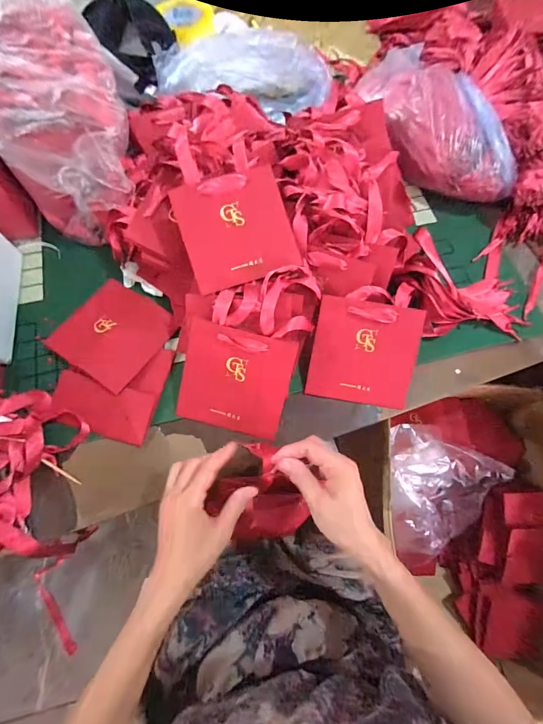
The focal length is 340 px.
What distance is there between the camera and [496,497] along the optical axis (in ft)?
2.475

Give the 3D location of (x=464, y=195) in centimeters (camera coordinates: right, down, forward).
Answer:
(31.9, -27.5, 55.6)

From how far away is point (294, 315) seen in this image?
44.4 cm

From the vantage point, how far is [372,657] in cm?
39.8

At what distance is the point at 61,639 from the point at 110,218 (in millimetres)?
967

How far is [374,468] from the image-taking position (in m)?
0.716

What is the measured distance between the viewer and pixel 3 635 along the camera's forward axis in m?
0.804

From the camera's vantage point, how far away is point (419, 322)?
450mm

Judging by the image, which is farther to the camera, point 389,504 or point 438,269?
point 389,504

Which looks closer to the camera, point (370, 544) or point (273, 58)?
point (370, 544)

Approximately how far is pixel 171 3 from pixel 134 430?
85.4 centimetres

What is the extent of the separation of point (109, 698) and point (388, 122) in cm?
81.8

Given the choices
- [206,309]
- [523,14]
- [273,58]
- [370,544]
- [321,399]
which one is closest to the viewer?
[370,544]

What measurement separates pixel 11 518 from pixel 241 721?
13.80 inches

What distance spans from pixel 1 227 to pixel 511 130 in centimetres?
79.6

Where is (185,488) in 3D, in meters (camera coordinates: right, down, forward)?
(-0.090, 0.131, 0.350)

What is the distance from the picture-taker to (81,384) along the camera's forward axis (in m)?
0.458

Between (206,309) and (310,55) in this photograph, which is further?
(310,55)

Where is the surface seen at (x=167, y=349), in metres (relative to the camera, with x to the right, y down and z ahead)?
(-0.154, -0.019, 0.498)

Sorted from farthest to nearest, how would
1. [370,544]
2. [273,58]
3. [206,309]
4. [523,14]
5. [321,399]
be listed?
[523,14], [273,58], [321,399], [206,309], [370,544]

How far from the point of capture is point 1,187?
1.599 feet

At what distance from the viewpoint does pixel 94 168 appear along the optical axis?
0.445m

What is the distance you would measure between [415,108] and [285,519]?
2.098 ft
